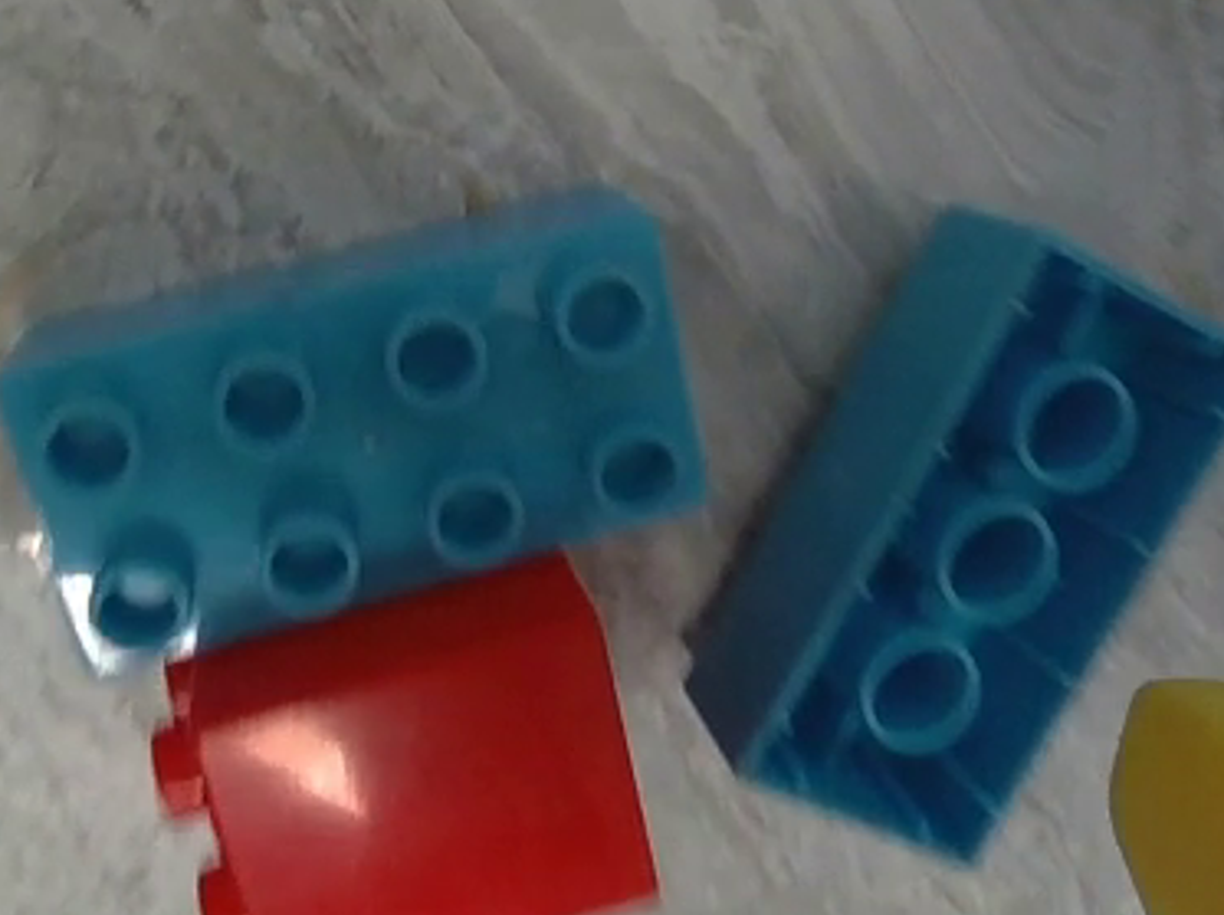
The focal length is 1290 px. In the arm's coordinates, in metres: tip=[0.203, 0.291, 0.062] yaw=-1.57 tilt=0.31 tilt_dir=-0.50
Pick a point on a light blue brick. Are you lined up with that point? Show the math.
Light blue brick: pixel (356, 418)
Spot straight below the gripper: (447, 616)
Gap right in the image ≈ -0.007 m
Gap up in the image ≈ 0.016 m
Image right, in the arm's axes = (cos(yaw), sin(yaw)) = (cos(-1.57), sin(-1.57)) = (0.001, -1.000)
Image up, in the arm's axes = (-sin(yaw), cos(yaw)) = (1.000, 0.001)
Move = gap right × image right + gap up × image up = -0.007 × (0.001, -1.000) + 0.016 × (1.000, 0.001) = (0.016, 0.007) m
Target = tip + move = (0.203, 0.291) + (0.016, 0.007) = (0.219, 0.298) m
Length of the move = √(0.016² + 0.007²) = 0.017 m
Lined up (within 0.02 m)? 0.017 < 0.02, so yes
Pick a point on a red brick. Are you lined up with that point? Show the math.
Red brick: pixel (405, 795)
Spot straight below the gripper: (447, 616)
Gap right in the image ≈ -0.005 m
Gap up in the image ≈ -0.017 m
Image right, in the arm's axes = (cos(yaw), sin(yaw)) = (cos(-1.57), sin(-1.57)) = (0.001, -1.000)
Image up, in the arm's axes = (-sin(yaw), cos(yaw)) = (1.000, 0.001)
Move = gap right × image right + gap up × image up = -0.005 × (0.001, -1.000) + (-0.017) × (1.000, 0.001) = (-0.017, 0.005) m
Target = tip + move = (0.203, 0.291) + (-0.017, 0.005) = (0.186, 0.296) m
Length of the move = √((-0.017)² + 0.005²) = 0.018 m
Lined up (within 0.02 m)? 0.018 < 0.02, so yes
